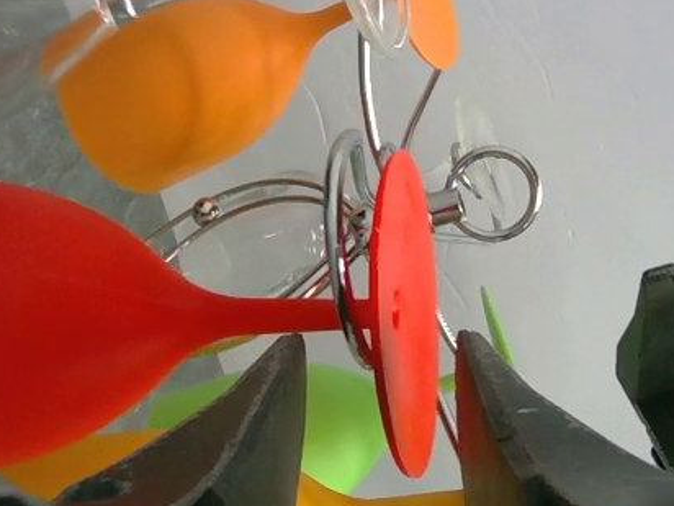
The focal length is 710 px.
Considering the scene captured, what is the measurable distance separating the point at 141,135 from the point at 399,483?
21.36 inches

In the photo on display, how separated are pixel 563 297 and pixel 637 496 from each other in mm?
616

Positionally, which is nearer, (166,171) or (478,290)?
(166,171)

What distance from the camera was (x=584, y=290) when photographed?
0.65 metres

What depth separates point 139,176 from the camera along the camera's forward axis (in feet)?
1.10

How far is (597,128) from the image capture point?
0.61 m

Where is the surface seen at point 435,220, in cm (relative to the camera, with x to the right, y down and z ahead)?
(3.6, -1.2, 25.6)

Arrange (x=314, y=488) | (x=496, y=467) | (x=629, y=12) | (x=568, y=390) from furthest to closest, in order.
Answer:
1. (x=568, y=390)
2. (x=629, y=12)
3. (x=314, y=488)
4. (x=496, y=467)

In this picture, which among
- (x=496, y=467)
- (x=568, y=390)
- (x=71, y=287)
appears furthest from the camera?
(x=568, y=390)

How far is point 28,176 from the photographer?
54.5 centimetres

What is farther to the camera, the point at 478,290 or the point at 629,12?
the point at 478,290

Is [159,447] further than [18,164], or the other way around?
[18,164]

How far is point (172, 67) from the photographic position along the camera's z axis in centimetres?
31.0

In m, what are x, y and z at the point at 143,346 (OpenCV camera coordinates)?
(-0.046, 0.022, 0.173)

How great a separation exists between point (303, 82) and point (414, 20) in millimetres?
412

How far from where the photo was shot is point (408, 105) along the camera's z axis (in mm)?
655

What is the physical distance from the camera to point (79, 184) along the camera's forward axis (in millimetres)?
594

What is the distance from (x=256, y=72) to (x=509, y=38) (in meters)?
0.38

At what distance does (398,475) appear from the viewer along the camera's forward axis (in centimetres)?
74.7

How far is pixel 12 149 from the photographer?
0.54 metres

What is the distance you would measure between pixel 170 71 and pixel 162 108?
0.65 inches

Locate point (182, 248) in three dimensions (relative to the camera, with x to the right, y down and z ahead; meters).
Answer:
(-0.147, -0.005, 0.697)

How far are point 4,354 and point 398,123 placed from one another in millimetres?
531
